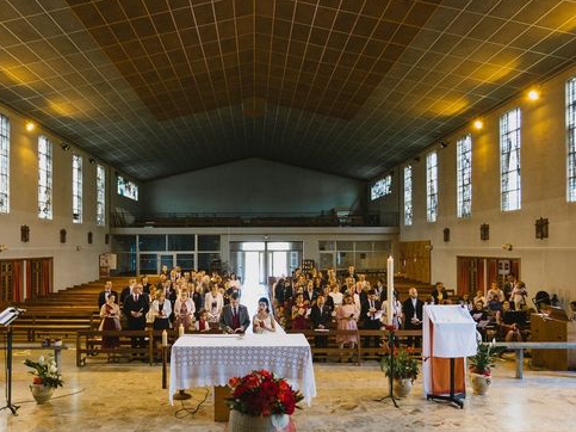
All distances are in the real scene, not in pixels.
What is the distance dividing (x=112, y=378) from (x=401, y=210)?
18.2m

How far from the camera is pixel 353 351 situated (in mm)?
8370

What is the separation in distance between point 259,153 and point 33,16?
19.6 m

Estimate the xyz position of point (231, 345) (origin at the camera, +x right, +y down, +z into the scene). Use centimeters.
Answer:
(-57, 133, 524)

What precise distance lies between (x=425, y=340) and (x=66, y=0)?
8.16 meters

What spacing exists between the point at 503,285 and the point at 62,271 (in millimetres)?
13664

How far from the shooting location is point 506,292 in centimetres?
1226

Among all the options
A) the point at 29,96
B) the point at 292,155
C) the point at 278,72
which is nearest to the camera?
the point at 29,96

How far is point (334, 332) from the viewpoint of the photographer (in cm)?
831

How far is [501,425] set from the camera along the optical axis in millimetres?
5490

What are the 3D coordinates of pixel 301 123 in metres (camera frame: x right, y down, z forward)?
(0.49, -3.62, 20.79)

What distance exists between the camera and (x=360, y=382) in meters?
7.28

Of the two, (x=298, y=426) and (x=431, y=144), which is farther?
(x=431, y=144)

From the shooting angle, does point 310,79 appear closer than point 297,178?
Yes

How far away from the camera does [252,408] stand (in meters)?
2.73

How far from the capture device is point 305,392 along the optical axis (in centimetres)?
517

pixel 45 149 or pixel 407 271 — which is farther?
pixel 407 271

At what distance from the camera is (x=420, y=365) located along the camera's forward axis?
28.2ft

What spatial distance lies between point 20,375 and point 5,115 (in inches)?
340

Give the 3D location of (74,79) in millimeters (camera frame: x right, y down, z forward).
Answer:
(-5295, -3383, 12757)

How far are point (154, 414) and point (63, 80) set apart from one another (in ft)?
32.2

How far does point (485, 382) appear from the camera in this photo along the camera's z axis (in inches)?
261

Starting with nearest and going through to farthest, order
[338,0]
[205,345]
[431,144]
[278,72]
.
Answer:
[205,345] < [338,0] < [278,72] < [431,144]
